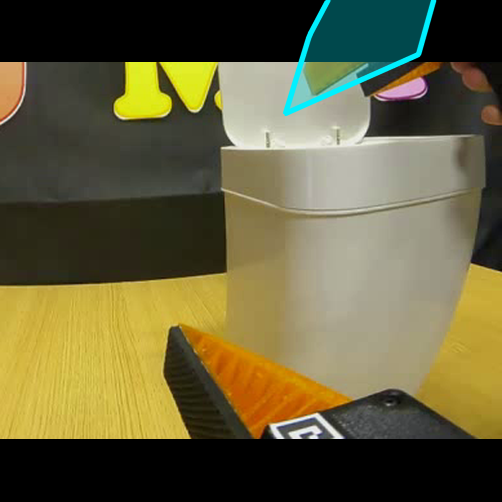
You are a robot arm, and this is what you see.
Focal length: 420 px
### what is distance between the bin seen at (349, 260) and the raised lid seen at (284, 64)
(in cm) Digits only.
24.8

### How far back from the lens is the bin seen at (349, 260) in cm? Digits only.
27.4

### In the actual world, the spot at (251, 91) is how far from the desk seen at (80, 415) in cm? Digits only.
40.1

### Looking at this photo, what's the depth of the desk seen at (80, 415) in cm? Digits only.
35.9

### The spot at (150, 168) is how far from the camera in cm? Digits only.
72.4

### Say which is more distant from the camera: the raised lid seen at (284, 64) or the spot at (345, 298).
raised lid seen at (284, 64)

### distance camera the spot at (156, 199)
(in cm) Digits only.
74.1

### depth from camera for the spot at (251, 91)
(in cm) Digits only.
38.9

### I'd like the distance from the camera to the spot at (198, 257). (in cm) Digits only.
81.1

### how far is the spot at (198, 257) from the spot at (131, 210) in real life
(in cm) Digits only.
17.1

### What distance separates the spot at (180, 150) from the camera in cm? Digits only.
73.6

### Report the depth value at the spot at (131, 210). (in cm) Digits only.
73.1

